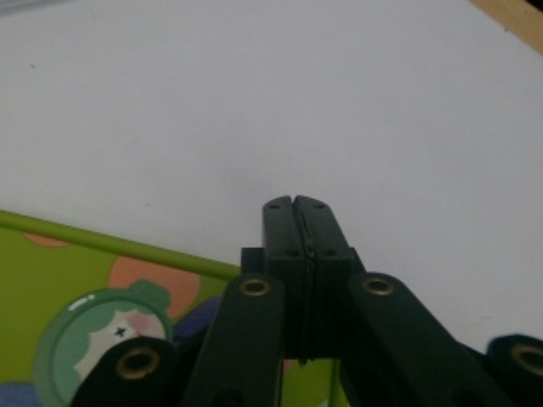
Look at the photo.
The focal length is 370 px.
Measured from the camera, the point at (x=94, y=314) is 12 centimetres away.
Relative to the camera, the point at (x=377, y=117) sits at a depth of 20 centimetres.
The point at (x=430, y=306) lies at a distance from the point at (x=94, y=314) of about 13 centimetres.
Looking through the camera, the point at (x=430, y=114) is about 21 centimetres away.
